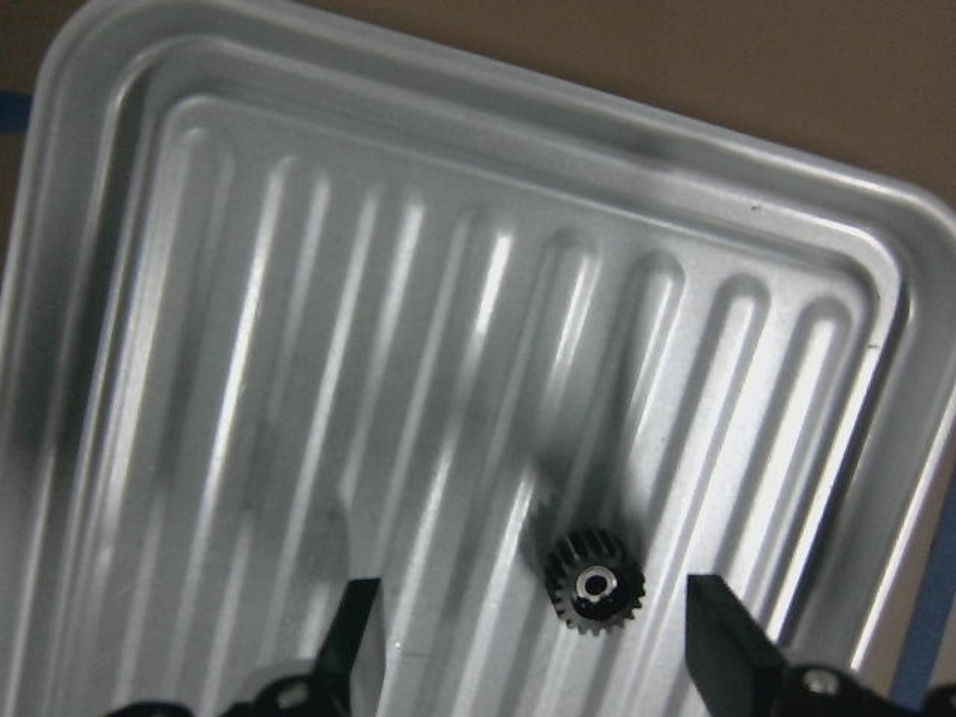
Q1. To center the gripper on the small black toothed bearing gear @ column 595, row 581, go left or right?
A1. right

